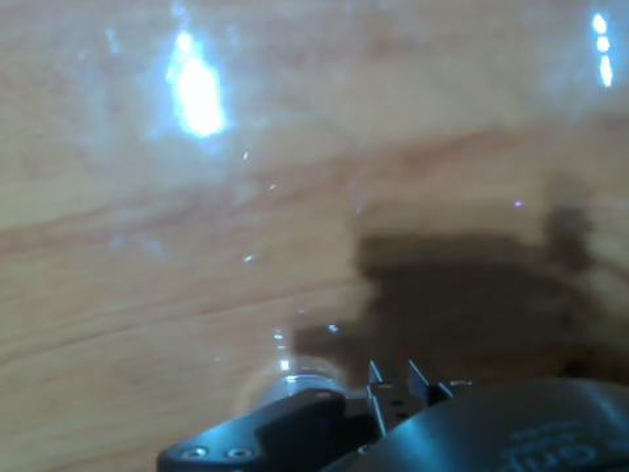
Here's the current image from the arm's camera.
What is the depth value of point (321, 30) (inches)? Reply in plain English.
The distance between the lens and point (321, 30) is 13.9 inches.
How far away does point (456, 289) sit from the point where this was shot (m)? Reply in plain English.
Point (456, 289) has a depth from the camera of 0.378 metres.
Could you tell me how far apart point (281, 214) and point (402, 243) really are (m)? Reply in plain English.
The real-world distance between point (281, 214) and point (402, 243) is approximately 0.078 metres.
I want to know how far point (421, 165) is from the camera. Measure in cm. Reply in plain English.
In this image, the depth of point (421, 165) is roughly 36.7 centimetres.
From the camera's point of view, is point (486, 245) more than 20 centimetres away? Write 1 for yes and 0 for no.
1
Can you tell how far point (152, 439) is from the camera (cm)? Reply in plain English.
The z-distance from the camera to point (152, 439) is 37.5 centimetres.
